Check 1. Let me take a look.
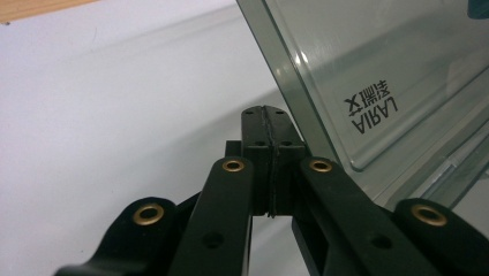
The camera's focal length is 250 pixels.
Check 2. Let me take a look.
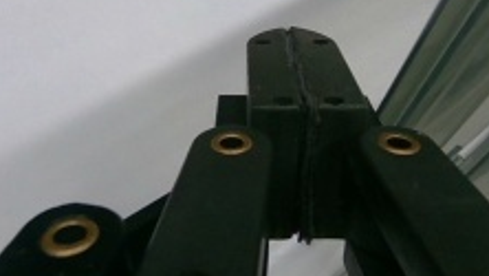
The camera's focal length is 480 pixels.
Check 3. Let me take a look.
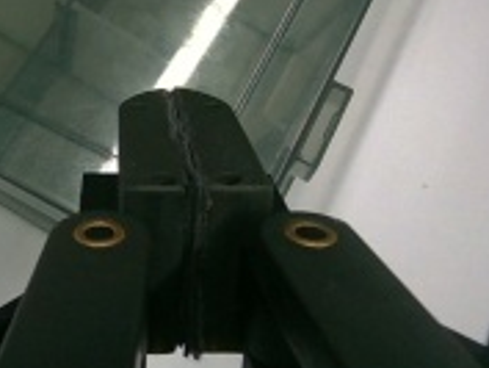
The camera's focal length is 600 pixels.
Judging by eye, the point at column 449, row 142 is 221mm from the camera.
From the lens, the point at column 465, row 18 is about 237mm away.
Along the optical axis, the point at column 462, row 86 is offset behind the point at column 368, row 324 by 162mm.
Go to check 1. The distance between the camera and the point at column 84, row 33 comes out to 168mm.
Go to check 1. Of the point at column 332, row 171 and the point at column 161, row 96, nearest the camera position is the point at column 332, row 171.
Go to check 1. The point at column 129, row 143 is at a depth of 136mm.
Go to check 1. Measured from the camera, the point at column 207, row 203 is 63mm away.
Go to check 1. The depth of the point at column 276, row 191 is 88mm.
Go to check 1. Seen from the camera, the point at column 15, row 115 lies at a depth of 134mm.
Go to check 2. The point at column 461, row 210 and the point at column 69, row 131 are 139mm apart.
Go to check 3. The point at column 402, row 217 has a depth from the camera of 208mm.
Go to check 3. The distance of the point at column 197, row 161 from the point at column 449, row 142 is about 147mm.
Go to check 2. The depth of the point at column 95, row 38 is 189mm.
